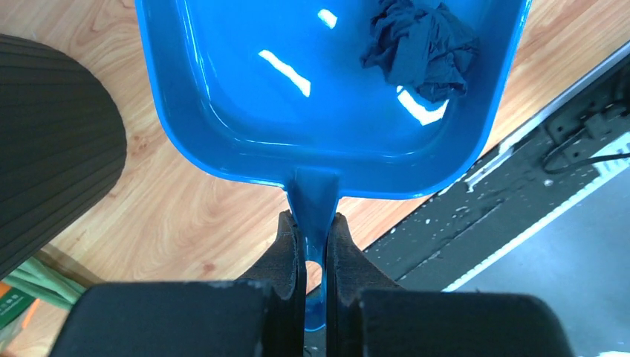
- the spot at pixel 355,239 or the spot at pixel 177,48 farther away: spot at pixel 355,239
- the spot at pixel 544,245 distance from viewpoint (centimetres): 41.3
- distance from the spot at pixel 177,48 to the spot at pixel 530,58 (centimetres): 36.5
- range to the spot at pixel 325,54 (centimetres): 11.6
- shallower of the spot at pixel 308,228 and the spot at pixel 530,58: spot at pixel 308,228
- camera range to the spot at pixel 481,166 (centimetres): 37.6
